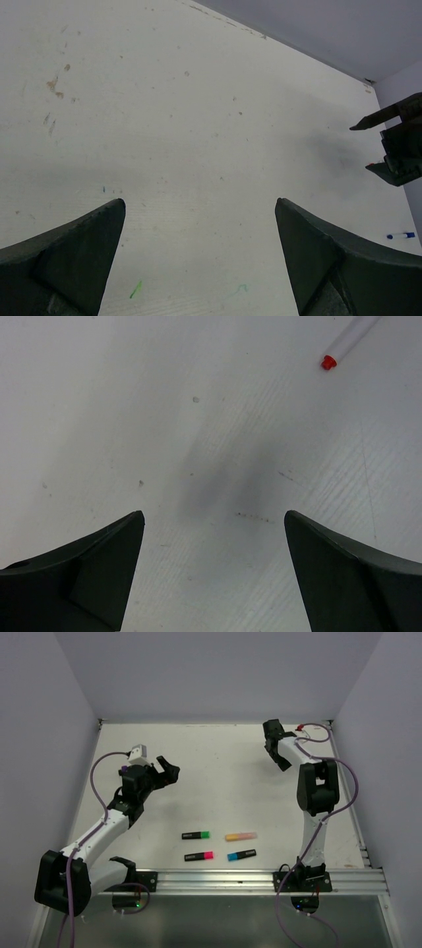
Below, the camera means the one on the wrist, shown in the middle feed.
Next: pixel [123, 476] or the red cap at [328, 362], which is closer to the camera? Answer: red cap at [328, 362]
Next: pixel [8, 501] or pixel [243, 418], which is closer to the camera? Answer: pixel [243, 418]
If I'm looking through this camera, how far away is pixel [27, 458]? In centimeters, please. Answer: 21.1
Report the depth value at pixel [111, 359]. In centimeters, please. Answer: 19.6
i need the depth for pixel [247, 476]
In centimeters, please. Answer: 19.0
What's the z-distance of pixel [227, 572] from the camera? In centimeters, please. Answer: 19.7
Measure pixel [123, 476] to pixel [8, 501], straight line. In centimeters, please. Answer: 10.7
